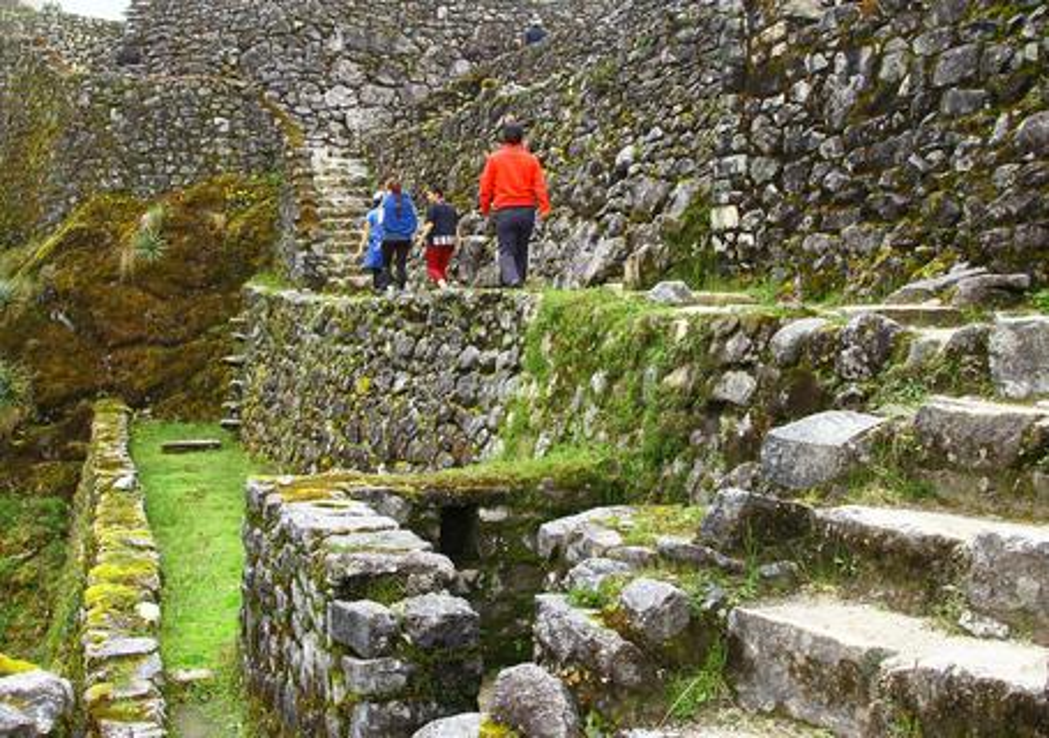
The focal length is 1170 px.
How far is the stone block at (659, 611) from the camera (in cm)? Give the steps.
Edges: (620, 609), (691, 609)
Real size ~ 21.8 cm
Size in pixels = 691 - 620 = 71 px
Depth = focal length * real size / size in pixels = 1170 * 21.8 / 71 = 359.2 cm
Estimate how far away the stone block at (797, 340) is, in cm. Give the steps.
Edges: (820, 317), (780, 366)
Real size ~ 27.9 cm
Size in pixels = sqrt((820 - 780)**2 + (366 - 317)**2) = 63 px
Depth = focal length * real size / size in pixels = 1170 * 27.9 / 63 = 518.1 cm
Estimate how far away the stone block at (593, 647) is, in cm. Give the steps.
Edges: (532, 629), (653, 674)
Real size ~ 40.1 cm
Size in pixels = sqrt((653 - 532)**2 + (674 - 629)**2) = 129 px
Depth = focal length * real size / size in pixels = 1170 * 40.1 / 129 = 363.7 cm
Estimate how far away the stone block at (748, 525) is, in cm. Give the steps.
Edges: (704, 513), (804, 535)
Real size ~ 34.5 cm
Size in pixels = sqrt((804 - 704)**2 + (535 - 513)**2) = 102 px
Depth = focal length * real size / size in pixels = 1170 * 34.5 / 102 = 395.7 cm
